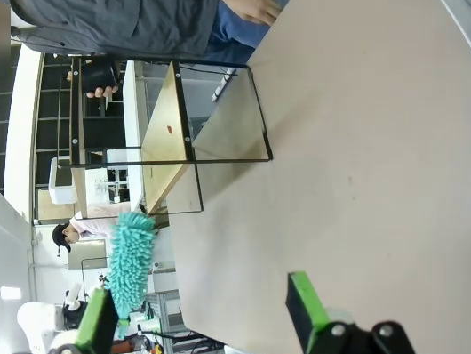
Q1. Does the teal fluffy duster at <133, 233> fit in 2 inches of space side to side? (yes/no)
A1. no

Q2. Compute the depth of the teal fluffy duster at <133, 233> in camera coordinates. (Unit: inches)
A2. roughly 27.3 inches

